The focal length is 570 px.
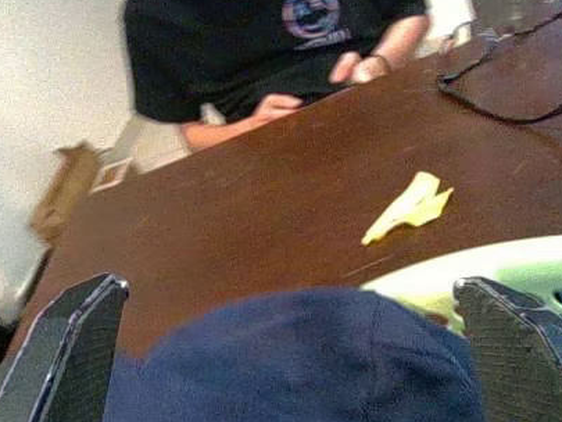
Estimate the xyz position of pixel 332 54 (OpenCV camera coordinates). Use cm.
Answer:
(7.5, -23.4, 86.3)

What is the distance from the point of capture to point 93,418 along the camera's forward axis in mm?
88

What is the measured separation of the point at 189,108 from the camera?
2.925 feet

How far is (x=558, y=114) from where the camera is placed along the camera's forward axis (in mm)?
382

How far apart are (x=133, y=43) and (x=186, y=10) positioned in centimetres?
9.6

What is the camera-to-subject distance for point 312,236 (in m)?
0.40

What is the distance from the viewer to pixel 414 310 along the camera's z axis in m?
0.21

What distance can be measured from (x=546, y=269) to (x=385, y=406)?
74mm

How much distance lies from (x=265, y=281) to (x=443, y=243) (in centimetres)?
11.9

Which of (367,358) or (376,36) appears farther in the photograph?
(376,36)

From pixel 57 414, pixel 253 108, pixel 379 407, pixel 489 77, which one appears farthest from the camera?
pixel 253 108

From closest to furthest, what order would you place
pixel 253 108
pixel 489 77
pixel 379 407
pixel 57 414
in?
pixel 57 414, pixel 379 407, pixel 489 77, pixel 253 108

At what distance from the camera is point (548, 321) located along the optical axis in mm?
88

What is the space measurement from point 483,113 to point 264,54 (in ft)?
1.68

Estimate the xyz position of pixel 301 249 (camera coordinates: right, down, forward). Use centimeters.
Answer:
(1.3, 2.7, 39.6)

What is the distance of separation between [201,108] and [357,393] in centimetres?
76.4

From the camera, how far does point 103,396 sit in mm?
94

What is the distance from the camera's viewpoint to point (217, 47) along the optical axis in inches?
33.94

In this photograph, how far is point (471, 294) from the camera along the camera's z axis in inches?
4.37

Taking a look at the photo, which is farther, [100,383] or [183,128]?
[183,128]

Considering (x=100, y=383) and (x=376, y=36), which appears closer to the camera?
(x=100, y=383)

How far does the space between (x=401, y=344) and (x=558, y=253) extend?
0.06 metres

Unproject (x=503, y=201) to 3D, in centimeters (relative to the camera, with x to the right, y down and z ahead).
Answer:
(13.2, -0.5, 34.8)
